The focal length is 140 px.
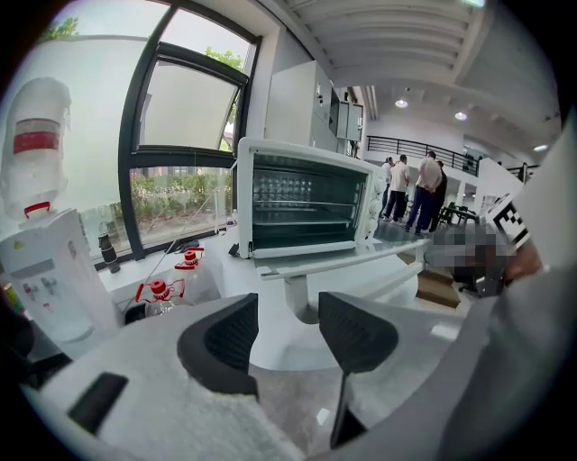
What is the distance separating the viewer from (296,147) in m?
0.254

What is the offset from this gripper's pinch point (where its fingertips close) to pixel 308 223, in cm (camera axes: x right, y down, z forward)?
(4.6, -6.3, 25.2)

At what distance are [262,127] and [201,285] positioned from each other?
1.199 metres

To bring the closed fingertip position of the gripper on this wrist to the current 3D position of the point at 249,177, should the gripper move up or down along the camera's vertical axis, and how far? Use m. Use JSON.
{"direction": "up", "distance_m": 0.150}

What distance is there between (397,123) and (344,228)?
6.889m

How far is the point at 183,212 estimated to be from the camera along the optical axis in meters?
1.020

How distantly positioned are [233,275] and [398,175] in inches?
150.14

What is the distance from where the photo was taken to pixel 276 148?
243mm

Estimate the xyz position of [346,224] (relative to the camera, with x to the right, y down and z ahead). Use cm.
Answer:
(19.1, -0.9, 42.8)

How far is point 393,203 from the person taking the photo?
3.023 meters

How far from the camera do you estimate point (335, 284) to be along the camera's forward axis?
213 mm

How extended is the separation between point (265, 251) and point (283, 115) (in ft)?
3.374

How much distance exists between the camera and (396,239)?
1850mm

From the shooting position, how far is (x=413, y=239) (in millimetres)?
1949

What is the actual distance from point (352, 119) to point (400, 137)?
548.7 centimetres

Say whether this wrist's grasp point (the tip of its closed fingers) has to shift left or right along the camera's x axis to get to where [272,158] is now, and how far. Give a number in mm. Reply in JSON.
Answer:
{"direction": "left", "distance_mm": 43}

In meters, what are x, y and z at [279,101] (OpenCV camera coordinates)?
(-0.074, -0.976, 0.824)

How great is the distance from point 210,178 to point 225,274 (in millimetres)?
1161

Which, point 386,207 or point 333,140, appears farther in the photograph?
point 386,207

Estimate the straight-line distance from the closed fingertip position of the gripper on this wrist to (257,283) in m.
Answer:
0.169

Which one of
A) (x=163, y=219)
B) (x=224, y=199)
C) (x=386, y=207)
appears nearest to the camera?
(x=163, y=219)

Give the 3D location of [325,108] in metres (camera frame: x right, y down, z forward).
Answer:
(0.282, -0.927, 0.839)

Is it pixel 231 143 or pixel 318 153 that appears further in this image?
pixel 231 143

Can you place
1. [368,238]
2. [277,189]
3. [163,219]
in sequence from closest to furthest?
1. [368,238]
2. [277,189]
3. [163,219]

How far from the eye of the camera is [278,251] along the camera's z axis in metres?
0.322

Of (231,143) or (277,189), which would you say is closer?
(277,189)

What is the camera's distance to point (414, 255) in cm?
149.2
